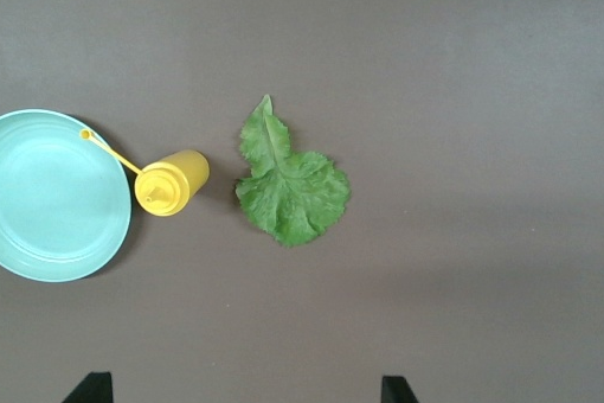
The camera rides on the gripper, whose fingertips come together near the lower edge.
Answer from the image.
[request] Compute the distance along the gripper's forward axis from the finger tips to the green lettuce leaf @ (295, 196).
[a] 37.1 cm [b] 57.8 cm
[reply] a
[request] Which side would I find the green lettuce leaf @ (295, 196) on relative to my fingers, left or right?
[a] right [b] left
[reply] a
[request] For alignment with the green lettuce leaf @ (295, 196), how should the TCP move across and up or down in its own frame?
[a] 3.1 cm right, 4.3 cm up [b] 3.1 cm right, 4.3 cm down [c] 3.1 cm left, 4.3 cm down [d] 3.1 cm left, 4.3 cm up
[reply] a
